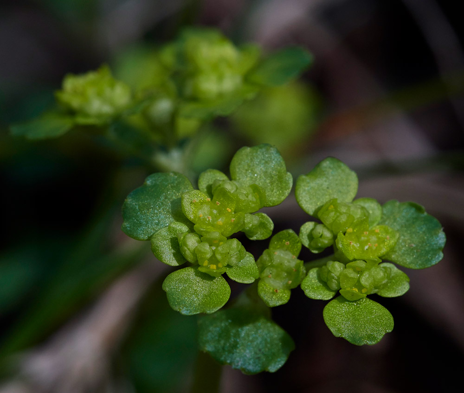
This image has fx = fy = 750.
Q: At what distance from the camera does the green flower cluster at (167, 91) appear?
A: 10.8 cm
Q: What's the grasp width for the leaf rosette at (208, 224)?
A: 1.9 cm
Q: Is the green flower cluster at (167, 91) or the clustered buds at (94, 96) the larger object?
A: The green flower cluster
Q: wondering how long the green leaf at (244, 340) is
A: 1.0 cm
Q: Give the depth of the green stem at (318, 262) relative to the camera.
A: 8.3 cm
